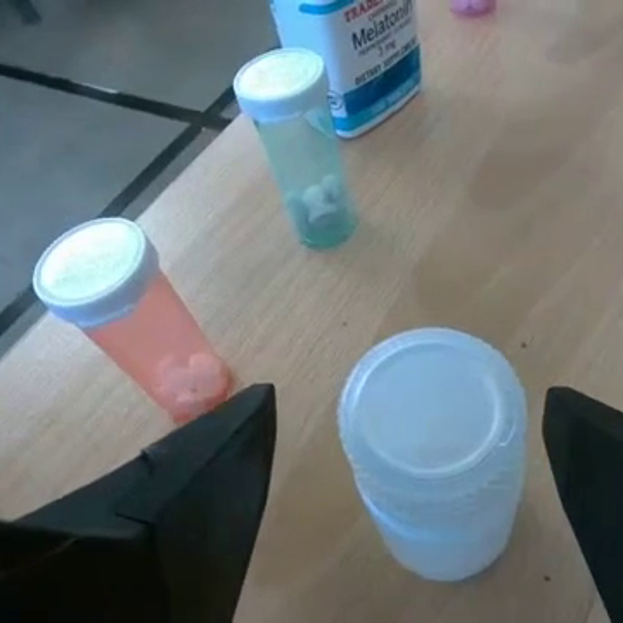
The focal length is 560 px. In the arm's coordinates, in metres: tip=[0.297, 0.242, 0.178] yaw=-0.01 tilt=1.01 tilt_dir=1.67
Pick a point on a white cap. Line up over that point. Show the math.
White cap: pixel (431, 450)
Spot straight below the gripper: (422, 414)
Error right in the image ≈ 0.002 m
Error up in the image ≈ -0.015 m
Image right, in the arm's axes = (cos(yaw), sin(yaw)) = (cos(-0.01), sin(-0.01)) = (1.000, -0.010)
Image up, in the arm's axes = (-sin(yaw), cos(yaw)) = (0.010, 1.000)
Move = error right * image right + error up * image up = 0.002 * (1.000, -0.010) + (-0.015) * (0.010, 1.000) = (0.002, -0.015) m
Target = tip + move = (0.297, 0.242) + (0.002, -0.015) = (0.299, 0.227) m
Length of the move = sqrt(0.002^2 + (-0.015)^2) = 0.015 m
Lined up before moving (within 0.02 m)? 0.015 < 0.02, so yes
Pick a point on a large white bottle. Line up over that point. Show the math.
Large white bottle: pixel (357, 63)
Spot straight below the gripper: (422, 414)
Error right in the image ≈ -0.017 m
Error up in the image ≈ 0.150 m
Image right, in the arm's axes = (cos(yaw), sin(yaw)) = (cos(-0.01), sin(-0.01)) = (1.000, -0.010)
Image up, in the arm's axes = (-sin(yaw), cos(yaw)) = (0.010, 1.000)
Move = error right * image right + error up * image up = -0.017 * (1.000, -0.010) + 0.150 * (0.010, 1.000) = (-0.016, 0.150) m
Target = tip + move = (0.297, 0.242) + (-0.016, 0.150) = (0.281, 0.392) m
Length of the move = sqrt((-0.016)^2 + 0.150^2) = 0.151 m
Lined up before moving (within 0.02 m)? 0.151 >= 0.02, so no
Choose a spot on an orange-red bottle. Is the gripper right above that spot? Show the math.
Orange-red bottle: pixel (134, 322)
Spot straight below the gripper: (422, 414)
Error right in the image ≈ -0.064 m
Error up in the image ≈ 0.025 m
Image right, in the arm's axes = (cos(yaw), sin(yaw)) = (cos(-0.01), sin(-0.01)) = (1.000, -0.010)
Image up, in the arm's axes = (-sin(yaw), cos(yaw)) = (0.010, 1.000)
Move = error right * image right + error up * image up = -0.064 * (1.000, -0.010) + 0.025 * (0.010, 1.000) = (-0.064, 0.026) m
Target = tip + move = (0.297, 0.242) + (-0.064, 0.026) = (0.233, 0.268) m
Length of the move = sqrt((-0.064)^2 + 0.026^2) = 0.069 m
Lined up (within 0.02 m)? 0.069 >= 0.02, so no
